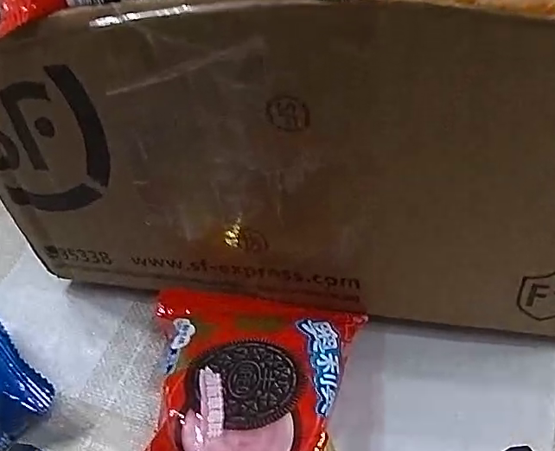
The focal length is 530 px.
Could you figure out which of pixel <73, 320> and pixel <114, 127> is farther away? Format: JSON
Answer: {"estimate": "pixel <73, 320>"}
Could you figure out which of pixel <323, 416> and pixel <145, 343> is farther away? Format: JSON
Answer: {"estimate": "pixel <145, 343>"}
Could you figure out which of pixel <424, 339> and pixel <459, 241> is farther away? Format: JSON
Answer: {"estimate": "pixel <424, 339>"}
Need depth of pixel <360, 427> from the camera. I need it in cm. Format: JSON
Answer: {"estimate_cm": 14.6}
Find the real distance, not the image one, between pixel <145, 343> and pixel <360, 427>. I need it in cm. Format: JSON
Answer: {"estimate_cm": 8.4}
